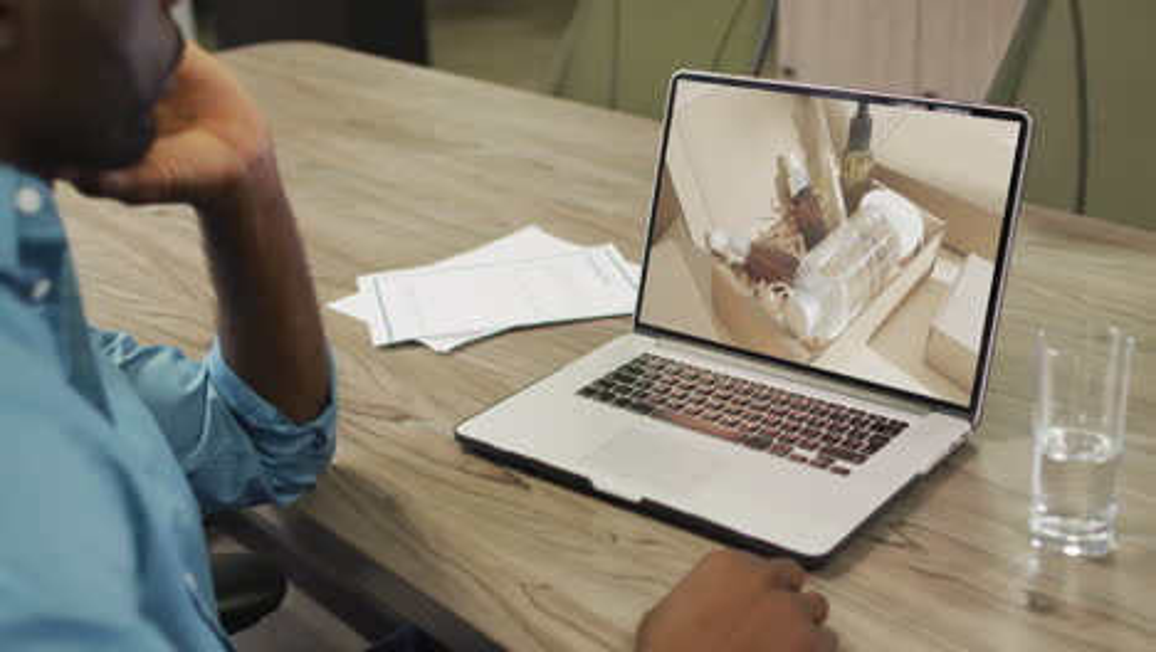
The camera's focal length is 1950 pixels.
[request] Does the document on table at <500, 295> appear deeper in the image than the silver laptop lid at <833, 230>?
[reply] yep
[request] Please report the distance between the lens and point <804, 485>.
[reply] 4.4 ft
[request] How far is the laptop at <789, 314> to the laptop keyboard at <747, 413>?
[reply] 0.3 ft
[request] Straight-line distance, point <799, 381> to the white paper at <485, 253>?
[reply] 1.4 ft
